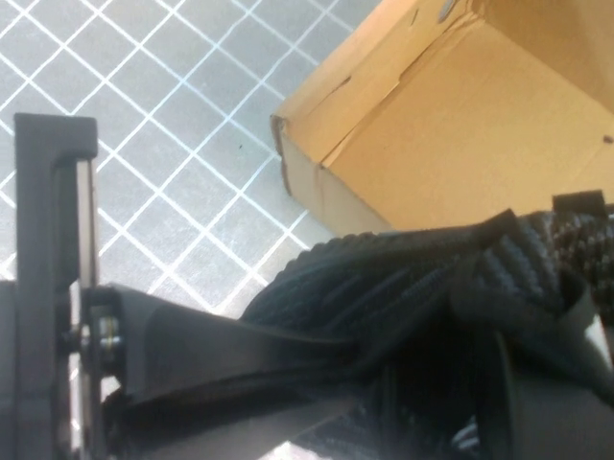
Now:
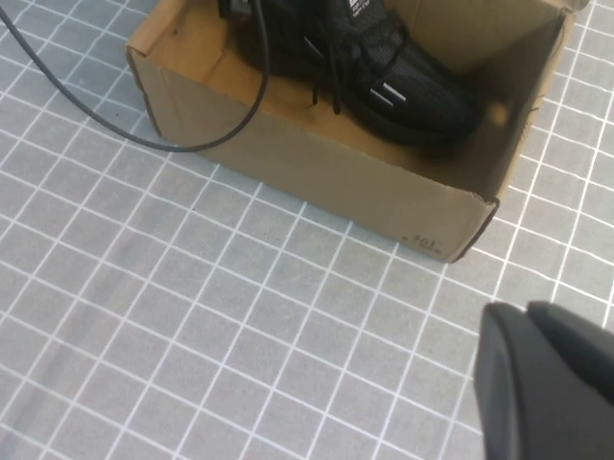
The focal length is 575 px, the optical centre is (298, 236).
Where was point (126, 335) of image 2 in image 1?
out of view
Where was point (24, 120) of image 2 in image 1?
[123, 126]
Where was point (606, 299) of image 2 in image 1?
out of view
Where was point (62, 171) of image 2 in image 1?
[156, 213]
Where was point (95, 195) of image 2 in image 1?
[190, 258]
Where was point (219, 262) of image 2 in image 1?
hidden
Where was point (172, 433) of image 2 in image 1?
out of view
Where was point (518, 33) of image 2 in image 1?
out of view
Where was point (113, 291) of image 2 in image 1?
hidden
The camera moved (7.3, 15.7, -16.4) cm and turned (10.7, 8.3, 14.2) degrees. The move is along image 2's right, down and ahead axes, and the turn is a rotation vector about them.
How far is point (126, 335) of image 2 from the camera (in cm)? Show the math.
Same point in image 1: out of view, so can't triangulate
Estimated depth ~ 50.0 cm
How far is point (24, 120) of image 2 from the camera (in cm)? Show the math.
Same point in image 1: (123, 126)
Lens distortion: small
With the camera's turn undone = (123, 126) rotated by (-10.7, -8.3, -14.2) degrees = (21, 289)
Parallax in y = 289 - 120 = 169 px
Pixels from centre = 289 - 236 = 53 px
Depth = (focal length * move down - pixels from centre * move ahead) / parallax = (575 * 15.7 - 53 * (-16.4)) / 169 = (9027.5 - (-869.2)) / 169 = 9896.7 / 169 = 58.6 cm
